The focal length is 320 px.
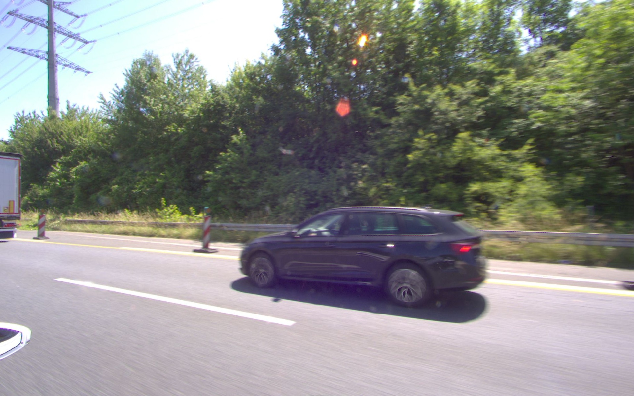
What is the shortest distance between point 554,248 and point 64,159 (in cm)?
4087

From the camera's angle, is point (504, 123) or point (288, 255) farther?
point (504, 123)

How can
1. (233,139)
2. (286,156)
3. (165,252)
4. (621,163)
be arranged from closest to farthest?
(165,252), (621,163), (286,156), (233,139)

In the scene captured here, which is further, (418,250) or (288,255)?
(288,255)

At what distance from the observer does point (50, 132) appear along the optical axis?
3758 cm

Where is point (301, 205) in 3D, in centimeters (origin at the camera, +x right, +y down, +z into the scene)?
(-71, 6, 1446)

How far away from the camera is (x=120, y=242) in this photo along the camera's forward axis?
46.0ft

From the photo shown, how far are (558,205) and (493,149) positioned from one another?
9.10ft

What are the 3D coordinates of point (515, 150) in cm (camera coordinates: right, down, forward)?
(818, -213, 1338)

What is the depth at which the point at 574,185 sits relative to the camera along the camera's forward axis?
10850 mm

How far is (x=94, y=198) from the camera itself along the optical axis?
26.7m

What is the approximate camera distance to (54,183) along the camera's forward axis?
30.6 m

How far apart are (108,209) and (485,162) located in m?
26.9

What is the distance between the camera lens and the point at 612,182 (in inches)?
454

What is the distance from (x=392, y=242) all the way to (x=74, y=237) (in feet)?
58.5

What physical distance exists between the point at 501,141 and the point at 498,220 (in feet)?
10.2

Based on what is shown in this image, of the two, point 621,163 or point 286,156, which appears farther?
point 286,156

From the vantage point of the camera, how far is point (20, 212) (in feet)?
49.6

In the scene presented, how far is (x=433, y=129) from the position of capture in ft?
44.8

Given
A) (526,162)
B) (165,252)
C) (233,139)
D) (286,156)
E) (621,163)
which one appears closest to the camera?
(165,252)

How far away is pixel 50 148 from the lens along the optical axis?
38.5 m

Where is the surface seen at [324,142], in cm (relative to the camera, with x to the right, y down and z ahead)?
(40, -346, 1903)

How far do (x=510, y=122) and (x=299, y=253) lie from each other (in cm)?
1202
